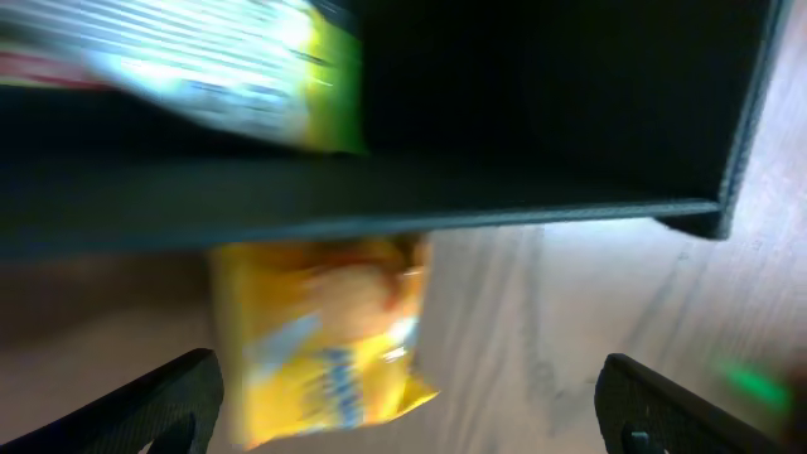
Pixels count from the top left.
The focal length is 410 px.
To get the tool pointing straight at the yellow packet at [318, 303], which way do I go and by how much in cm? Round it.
Left by 2 centimeters, then up by 1 centimeter

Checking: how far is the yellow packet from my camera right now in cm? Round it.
Around 10 centimeters

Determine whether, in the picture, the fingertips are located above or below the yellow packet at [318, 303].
Below

